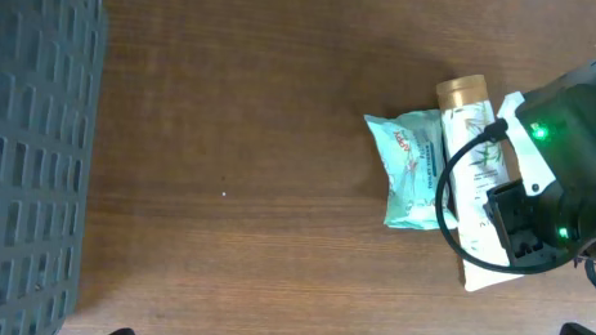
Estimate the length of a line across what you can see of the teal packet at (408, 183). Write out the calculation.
Physical size ≈ 11.2 cm
Endpoints: (402, 114), (412, 229)
Apparent size = √((412 − 402)² + (229 − 114)²) = 115 px
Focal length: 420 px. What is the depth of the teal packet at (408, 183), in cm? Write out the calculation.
Depth = focal length × physical size ÷ apparent size = 420 × 11.2 ÷ 115 = 40.9 cm
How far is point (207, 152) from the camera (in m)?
0.414
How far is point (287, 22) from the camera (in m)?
0.430
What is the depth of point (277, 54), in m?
0.428
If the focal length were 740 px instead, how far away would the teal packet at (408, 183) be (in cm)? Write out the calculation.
Depth = focal length × physical size ÷ apparent size = 740 × 11.2 ÷ 115 = 72.1 cm
